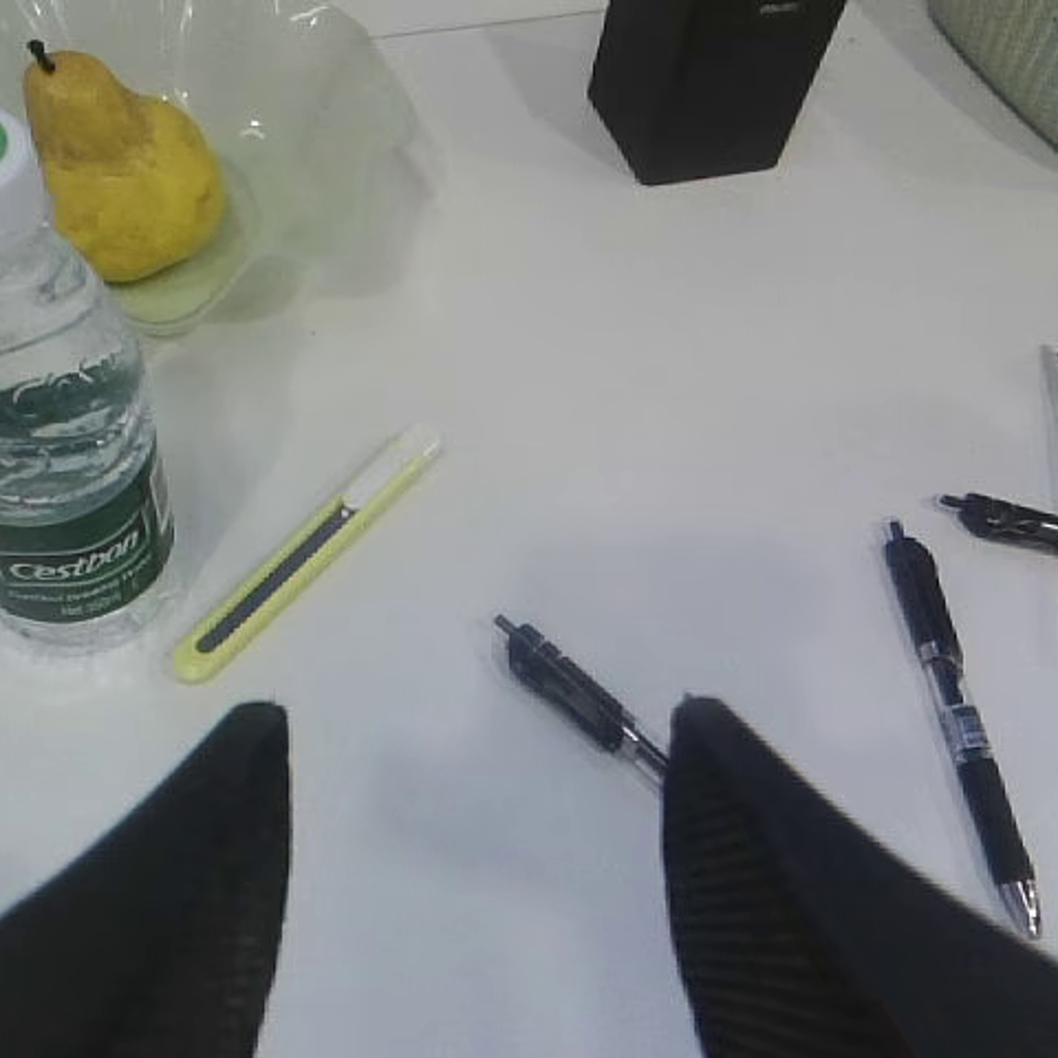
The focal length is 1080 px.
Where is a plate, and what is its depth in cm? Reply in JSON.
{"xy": [287, 87], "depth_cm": 48.7}
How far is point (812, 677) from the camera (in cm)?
37.5
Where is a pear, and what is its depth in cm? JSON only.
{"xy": [131, 166], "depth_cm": 39.9}
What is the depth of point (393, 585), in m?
0.379
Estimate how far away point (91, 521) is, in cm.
29.2
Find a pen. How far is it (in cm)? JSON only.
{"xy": [909, 560], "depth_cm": 39.6}
